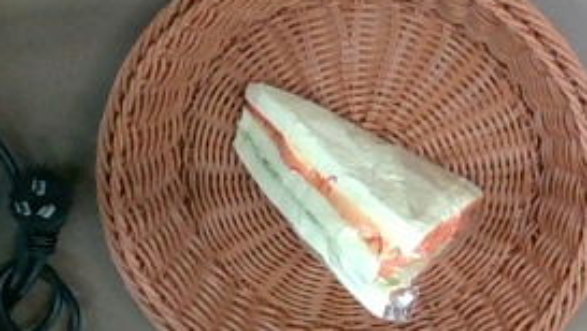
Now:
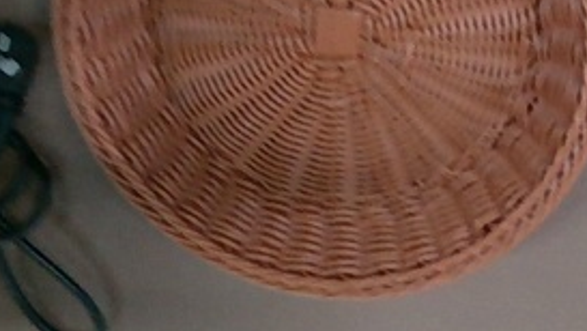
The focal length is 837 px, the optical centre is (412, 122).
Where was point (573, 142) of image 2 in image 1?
[576, 274]
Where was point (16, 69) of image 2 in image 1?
[51, 212]
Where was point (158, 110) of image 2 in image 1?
[187, 247]
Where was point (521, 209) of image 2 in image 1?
out of view
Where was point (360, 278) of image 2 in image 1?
out of view
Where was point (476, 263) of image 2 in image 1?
out of view
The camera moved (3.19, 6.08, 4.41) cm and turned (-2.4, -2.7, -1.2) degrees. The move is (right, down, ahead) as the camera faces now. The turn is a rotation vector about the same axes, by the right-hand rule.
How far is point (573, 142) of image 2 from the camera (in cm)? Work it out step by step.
Match in image 1: (576, 274)
Lens distortion: small
Without the rotation = (576, 274) rotated by (2.4, 2.7, 1.2) degrees = (613, 243)
Shift in y = 243 − 142 = 101 px
Pixels from centre = 243 − 122 = 121 px
Depth = (focal length × move down − pixels from centre × move ahead) / shift = (837 × 6.08 − 121 × 4.41) / 101 = (5088.96 − 533.61) / 101 = 4555.35 / 101 = 45.1 cm
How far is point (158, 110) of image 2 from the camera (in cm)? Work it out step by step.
Match in image 1: (187, 247)
Lens distortion: small
Without the rotation = (187, 247) rotated by (2.4, 2.7, 1.2) degrees = (228, 206)
Shift in y = 206 − 110 = 96 px
Pixels from centre = 206 − 122 = 84 px
Depth = (focal length × move down − pixels from centre × move ahead) / shift = (837 × 6.08 − 84 × 4.41) / 96 = (5088.96 − 370.44) / 96 = 4718.52 / 96 = 49.2 cm
